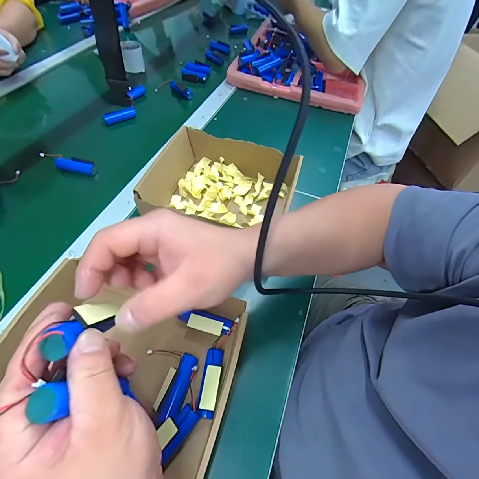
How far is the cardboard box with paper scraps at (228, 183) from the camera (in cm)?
43.9
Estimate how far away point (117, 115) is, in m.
0.562
